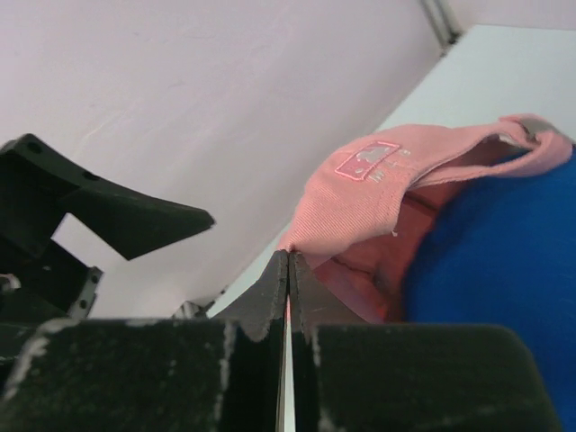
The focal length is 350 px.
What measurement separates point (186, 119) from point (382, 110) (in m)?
0.366

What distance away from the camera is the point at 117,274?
63.8 centimetres

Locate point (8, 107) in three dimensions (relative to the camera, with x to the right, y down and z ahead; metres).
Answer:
(-0.371, -0.145, 0.456)

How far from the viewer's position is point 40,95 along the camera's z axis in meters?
0.462

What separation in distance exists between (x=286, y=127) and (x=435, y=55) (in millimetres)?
319

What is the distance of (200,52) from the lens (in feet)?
1.678

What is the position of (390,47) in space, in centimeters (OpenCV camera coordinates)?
(17.4, -30.4, 62.1)

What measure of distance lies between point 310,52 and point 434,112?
0.220m

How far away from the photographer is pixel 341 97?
634 mm

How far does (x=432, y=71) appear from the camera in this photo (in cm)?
59.9

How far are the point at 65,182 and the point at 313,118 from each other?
484 mm

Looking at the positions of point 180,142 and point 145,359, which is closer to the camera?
point 145,359

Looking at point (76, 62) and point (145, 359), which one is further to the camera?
point (76, 62)

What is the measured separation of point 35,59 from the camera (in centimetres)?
44.2

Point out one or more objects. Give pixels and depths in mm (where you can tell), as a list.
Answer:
- blue cap [495,288]
- pink cap [378,193]: 155 mm

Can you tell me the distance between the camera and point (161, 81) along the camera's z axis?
0.511 meters

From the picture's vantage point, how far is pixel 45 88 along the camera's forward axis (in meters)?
0.461

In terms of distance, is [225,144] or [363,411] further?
[225,144]
